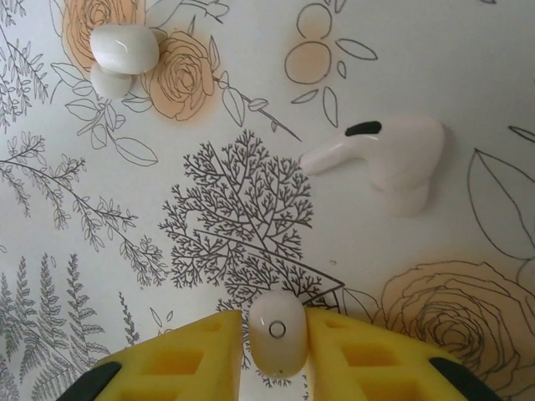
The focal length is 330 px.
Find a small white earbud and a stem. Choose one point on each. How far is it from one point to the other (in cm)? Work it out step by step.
Small white earbud: pixel (277, 317), depth ≈ 8.5 cm
Stem: pixel (264, 113), depth ≈ 9.2 cm
Offset in the image plane ≈ 5.5 cm
Depth offset = 9.2 - 8.5 = 0.7 cm
Straight-line distance = sqrt(offset in the image plane^2 + depth offset^2) = sqrt(5.5^2 + 0.7^2) = 5.5 cm
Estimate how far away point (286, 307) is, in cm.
8.6
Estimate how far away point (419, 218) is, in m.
0.079
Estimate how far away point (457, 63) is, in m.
0.071
